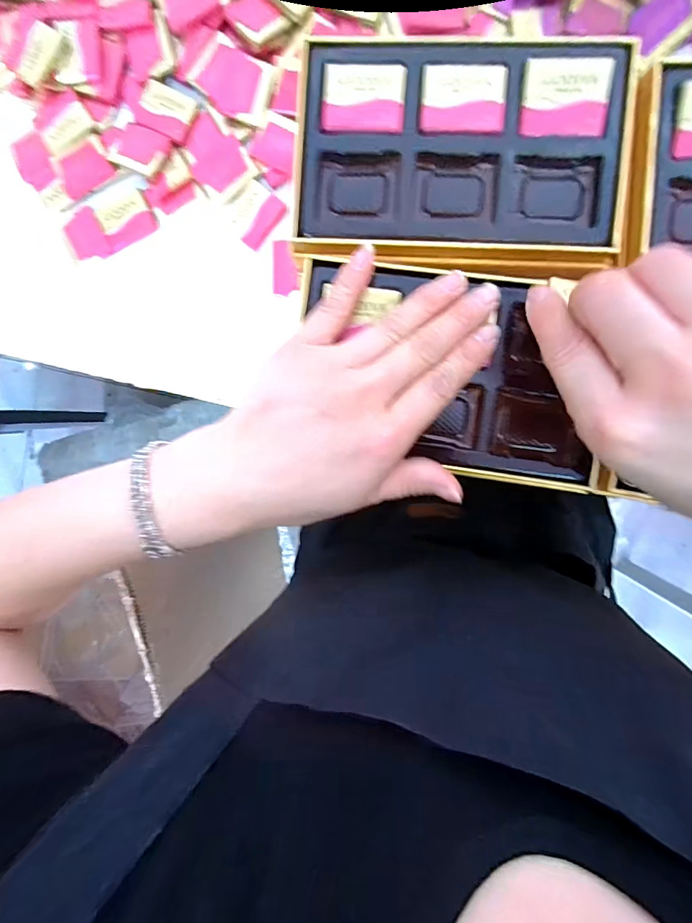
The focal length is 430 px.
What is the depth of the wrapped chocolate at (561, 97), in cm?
20.6
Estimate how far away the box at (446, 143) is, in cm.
21.3
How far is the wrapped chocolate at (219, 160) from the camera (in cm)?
30.8
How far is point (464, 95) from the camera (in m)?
0.209
